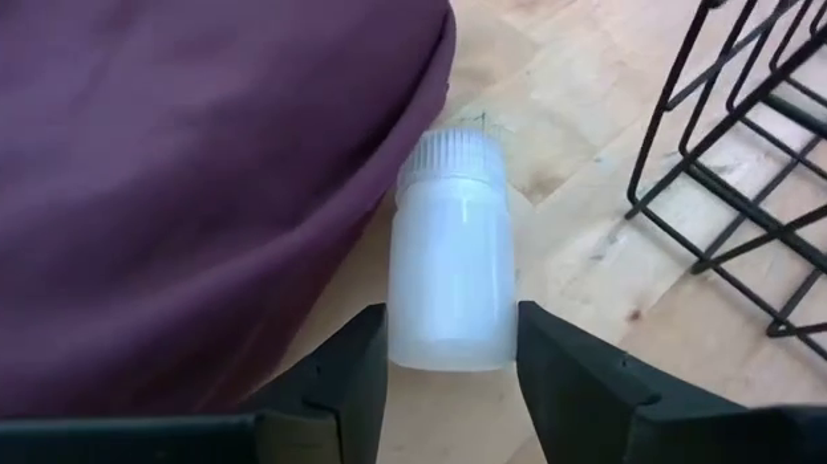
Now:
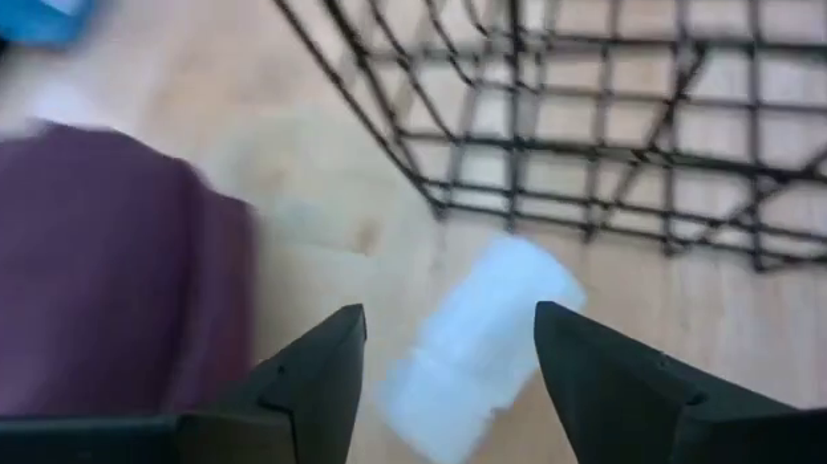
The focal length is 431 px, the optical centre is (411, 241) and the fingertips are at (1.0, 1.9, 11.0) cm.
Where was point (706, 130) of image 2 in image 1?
out of view
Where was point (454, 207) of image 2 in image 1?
[647, 215]
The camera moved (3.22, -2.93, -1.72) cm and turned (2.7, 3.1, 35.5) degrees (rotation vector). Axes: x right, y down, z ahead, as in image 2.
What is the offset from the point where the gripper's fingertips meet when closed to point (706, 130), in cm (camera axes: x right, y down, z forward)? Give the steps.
Match in image 1: out of view, so can't triangulate
Depth ≈ 15.7 cm
Right of the camera ≈ 10.9 cm
Down from the camera ≈ -4.1 cm
From the fingertips = (right, down, depth) - fingertips = (10.9, -4.1, 15.7) - (1.0, 1.9, 11.0) = (9.9, -6.0, 4.7) cm
Would closing now pinch that exact spot? no
